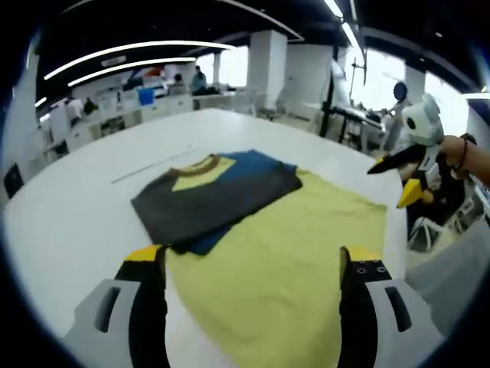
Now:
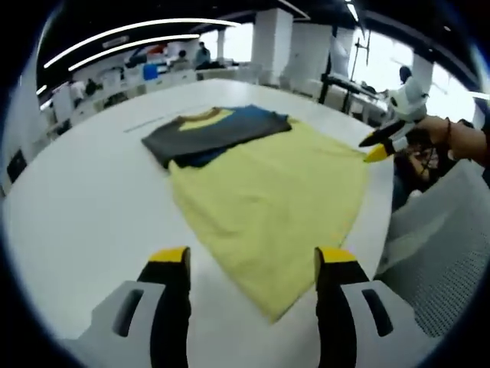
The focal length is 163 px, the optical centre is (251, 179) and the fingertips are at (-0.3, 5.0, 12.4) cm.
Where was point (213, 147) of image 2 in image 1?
[214, 225]
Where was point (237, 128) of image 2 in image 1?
[241, 191]
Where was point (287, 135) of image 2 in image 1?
[299, 195]
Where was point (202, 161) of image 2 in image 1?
[204, 246]
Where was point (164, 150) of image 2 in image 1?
[157, 225]
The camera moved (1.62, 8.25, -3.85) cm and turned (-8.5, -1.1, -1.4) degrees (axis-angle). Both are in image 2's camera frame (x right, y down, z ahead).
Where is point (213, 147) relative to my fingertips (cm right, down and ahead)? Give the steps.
Same point in image 1: (214, 225)
Lens distortion: small
Without the rotation = (214, 225) rotated by (8.5, 1.1, 1.4) degrees = (218, 199)
Shift in y = 199 - 147 = 52 px
Pixels from centre = 199 - 179 = 20 px
Depth = (focal length * move down - pixels from centre * move ahead) / shift = (163 * 8.25 - 20 * (-3.85)) / 52 = (1344.75 - (-77)) / 52 = 1421.75 / 52 = 27.3 cm
Right of the camera: about -6.6 cm
Down from the camera: about -5.6 cm
From the fingertips = (right, down, depth) - fingertips = (-6.6, -5.6, 27.3) - (-0.3, 5.0, 12.4) = (-6.3, -10.6, 14.9) cm
Is that point where the fingertips would close? no
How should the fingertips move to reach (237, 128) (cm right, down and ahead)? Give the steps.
Same point in image 1: (241, 191)
Lens distortion: small
Without the rotation = (241, 191) rotated by (8.5, 1.1, 1.4) degrees = (244, 167)
Shift in y = 167 - 128 = 39 px
Pixels from centre = 167 - 179 = -12 px
Depth = (focal length * move down - pixels from centre * move ahead) / shift = (163 * 8.25 - (-12) * (-3.85)) / 39 = (1344.75 - 46.2) / 39 = 1298.55 / 39 = 33.3 cm
Right of the camera: about -2.9 cm
Down from the camera: about -10.9 cm
From the fingertips = (right, down, depth) - fingertips = (-2.9, -10.9, 33.3) - (-0.3, 5.0, 12.4) = (-2.6, -15.9, 20.9) cm
Is that point where the fingertips would close? no
